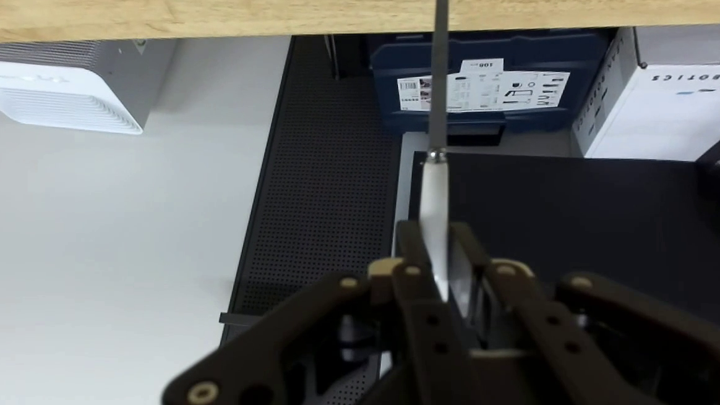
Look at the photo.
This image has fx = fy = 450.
the spot at (403, 81) camera range	82.2 cm
the spot at (133, 373) distance to camera	89.8 cm
the spot at (60, 219) camera distance	103.4 cm
distance the spot at (133, 373) to the spot at (362, 208)	56.3 cm
camera range to the spot at (364, 17)	42.0 cm
the spot at (364, 181) depth (from camera)	96.4 cm
the spot at (362, 208) camera range	94.4 cm
